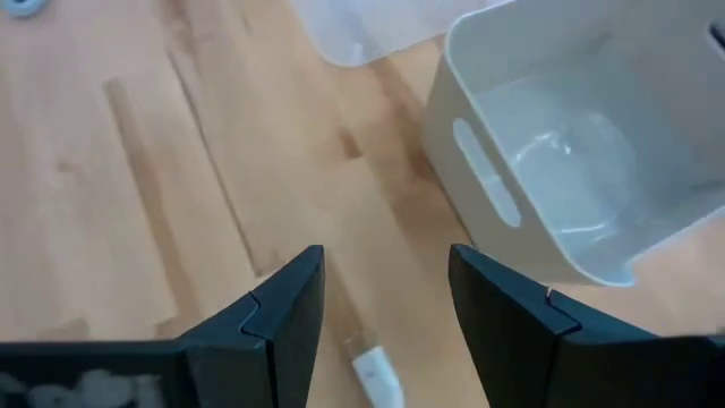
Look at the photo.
Prompt: What distance separates the surface at x=108, y=125 from the camera? Give it in cm. Just the number.
Response: 22.2

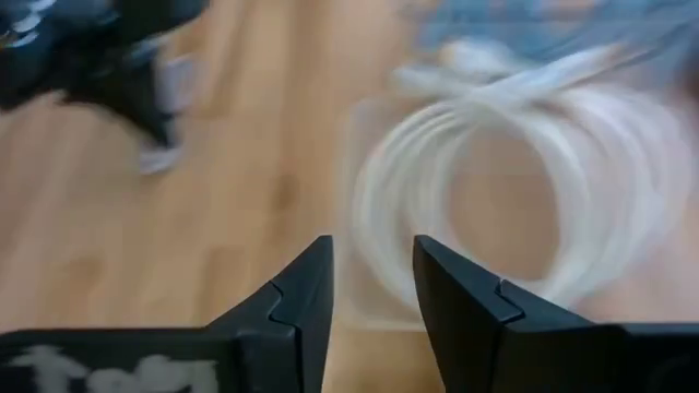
Prompt: What distance separates the surface at x=237, y=52 from the camera? Give it in cm. Just the number.
Response: 38.0

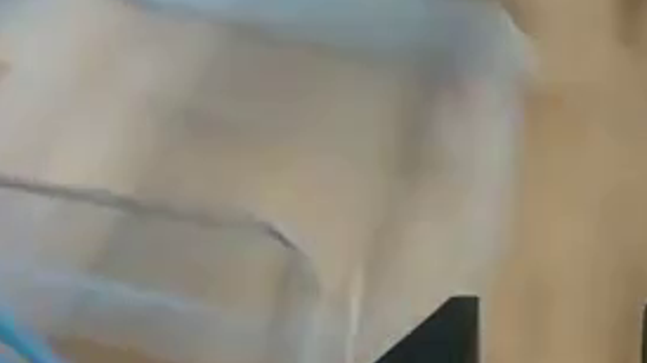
Prompt: What distance separates the surface at x=619, y=232 from the camera? Give it in cm. Just the number.
Response: 32.4

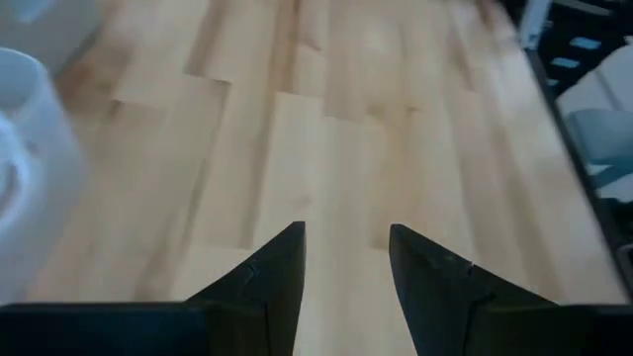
Prompt: What distance separates the surface at x=451, y=88 from the camera? Give it in cm. Just the number.
Response: 35.8

